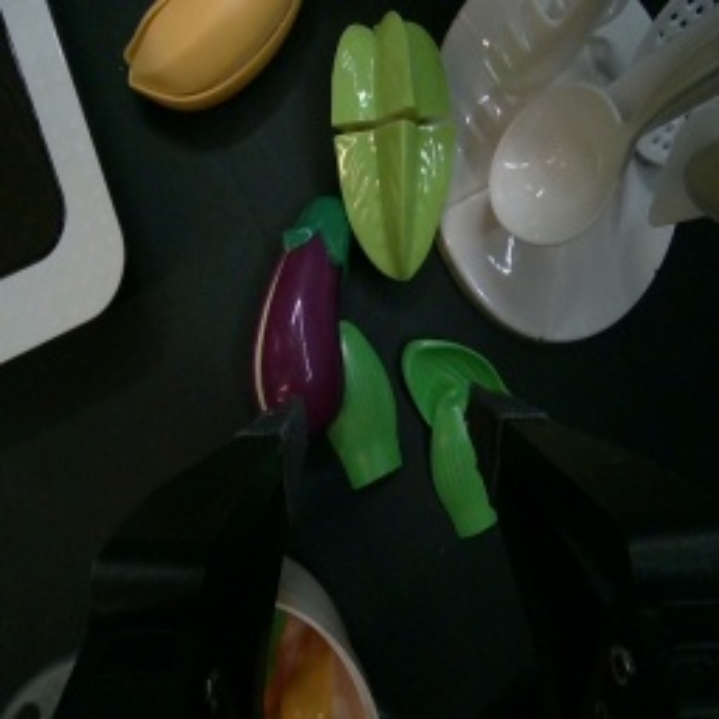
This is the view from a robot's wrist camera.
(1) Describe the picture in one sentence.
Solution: A black gripper reaches over a dark surface with a toy eggplant, a light green toy star fruit, green leaf-like pieces, a yellowish-orange toy, and white utensils on a white dish.
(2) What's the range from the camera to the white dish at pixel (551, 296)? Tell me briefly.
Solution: 21.5 centimetres.
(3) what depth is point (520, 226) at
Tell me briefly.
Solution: Close to 17.5 centimetres.
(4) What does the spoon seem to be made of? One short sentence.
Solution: It seems to be made of shiny white plastic.
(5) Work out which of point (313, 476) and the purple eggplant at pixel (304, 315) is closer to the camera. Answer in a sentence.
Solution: That would be the purple eggplant at pixel (304, 315).
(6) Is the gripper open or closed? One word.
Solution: Open
